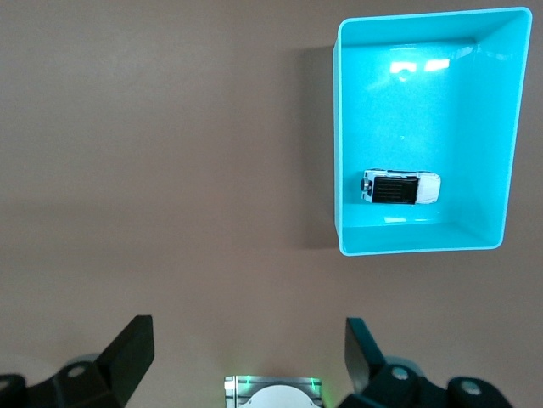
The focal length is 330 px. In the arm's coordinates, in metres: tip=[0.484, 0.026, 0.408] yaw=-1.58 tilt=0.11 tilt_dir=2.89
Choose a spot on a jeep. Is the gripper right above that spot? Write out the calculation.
Jeep: at (400, 188)
Where the gripper would land: (271, 186)
Offset right in the picture: about 0.202 m
Offset up in the picture: about 0.005 m
Picture right, in the arm's axes = (cos(yaw), sin(yaw)) = (cos(-1.58), sin(-1.58)) = (-0.009, -1.000)
Picture up, in the arm's axes = (-sin(yaw), cos(yaw)) = (1.000, -0.009)
Move = offset right * picture right + offset up * picture up = 0.202 * (-0.009, -1.000) + 0.005 * (1.000, -0.009) = (0.003, -0.202) m
Goal = tip + move = (0.484, 0.026) + (0.003, -0.202) = (0.487, -0.176) m
Distance to move = sqrt(0.003^2 + (-0.202)^2) = 0.202 m
Lined up (within 0.02 m)? 0.202 >= 0.02, so no
